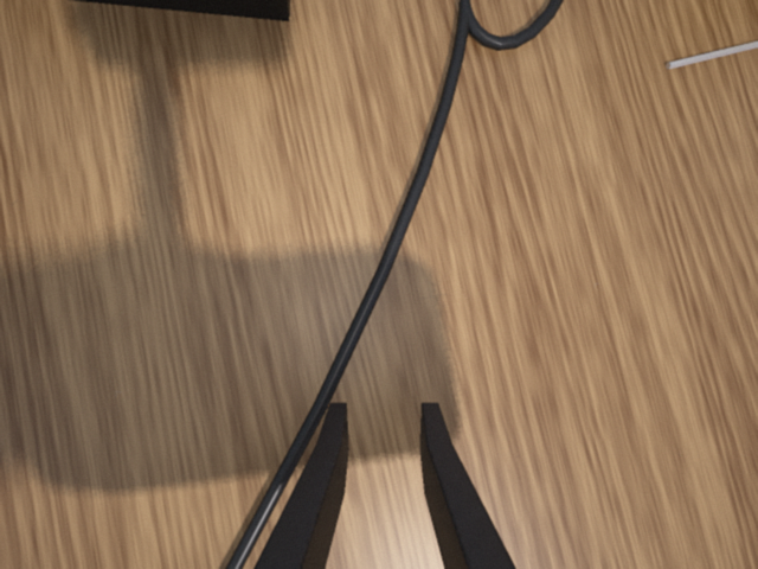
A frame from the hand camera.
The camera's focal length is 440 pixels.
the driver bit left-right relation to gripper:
right
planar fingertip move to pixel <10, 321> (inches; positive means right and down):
[-5, -1]
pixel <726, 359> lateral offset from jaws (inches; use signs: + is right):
+6
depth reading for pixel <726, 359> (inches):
7
